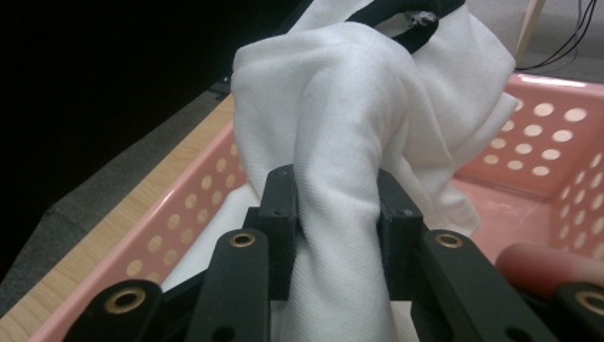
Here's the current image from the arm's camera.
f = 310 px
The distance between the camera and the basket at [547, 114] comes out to 18.2 centimeters.
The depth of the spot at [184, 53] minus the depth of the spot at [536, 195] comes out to 110.5 centimeters.
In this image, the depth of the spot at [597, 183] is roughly 16.6 centimeters.
